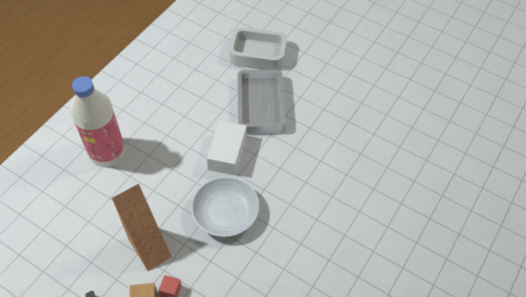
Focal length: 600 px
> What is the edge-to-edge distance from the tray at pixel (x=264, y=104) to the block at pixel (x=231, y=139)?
0.005 m
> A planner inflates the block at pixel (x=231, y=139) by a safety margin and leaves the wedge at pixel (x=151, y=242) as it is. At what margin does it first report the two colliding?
0.135 m
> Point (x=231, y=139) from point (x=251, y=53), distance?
0.227 m
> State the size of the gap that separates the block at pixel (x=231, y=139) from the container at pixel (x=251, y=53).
0.160 m
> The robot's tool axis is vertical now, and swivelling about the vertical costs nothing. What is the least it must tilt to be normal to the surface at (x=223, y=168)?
90 degrees
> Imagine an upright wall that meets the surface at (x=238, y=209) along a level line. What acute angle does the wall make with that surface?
90 degrees
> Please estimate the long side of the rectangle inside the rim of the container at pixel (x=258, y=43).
0.089 m
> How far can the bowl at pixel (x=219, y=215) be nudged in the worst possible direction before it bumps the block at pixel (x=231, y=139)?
0.017 m
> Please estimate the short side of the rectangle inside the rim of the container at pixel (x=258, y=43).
0.057 m
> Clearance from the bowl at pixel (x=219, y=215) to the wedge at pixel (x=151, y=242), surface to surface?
0.057 m
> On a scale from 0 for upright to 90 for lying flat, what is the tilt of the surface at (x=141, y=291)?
90 degrees
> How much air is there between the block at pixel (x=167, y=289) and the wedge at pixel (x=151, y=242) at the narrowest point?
0.029 m
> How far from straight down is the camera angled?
34 degrees
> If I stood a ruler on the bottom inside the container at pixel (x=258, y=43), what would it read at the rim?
0.022 m
